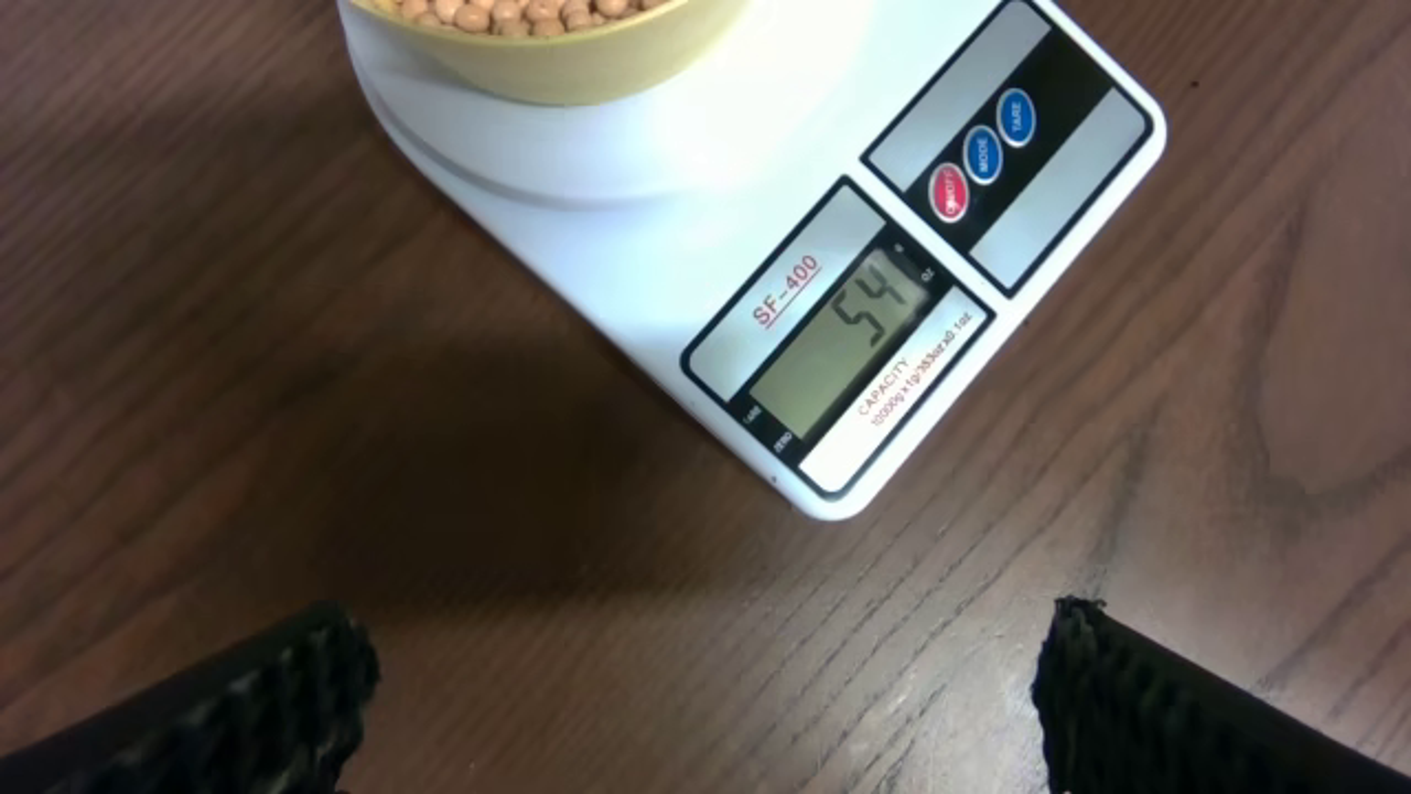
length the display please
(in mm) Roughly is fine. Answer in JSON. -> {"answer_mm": 52}
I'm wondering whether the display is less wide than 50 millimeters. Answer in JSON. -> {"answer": true}
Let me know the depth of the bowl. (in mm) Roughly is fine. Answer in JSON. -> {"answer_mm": 148}
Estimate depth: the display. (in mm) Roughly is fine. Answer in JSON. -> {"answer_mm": 188}
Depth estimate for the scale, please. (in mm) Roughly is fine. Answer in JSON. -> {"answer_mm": 187}
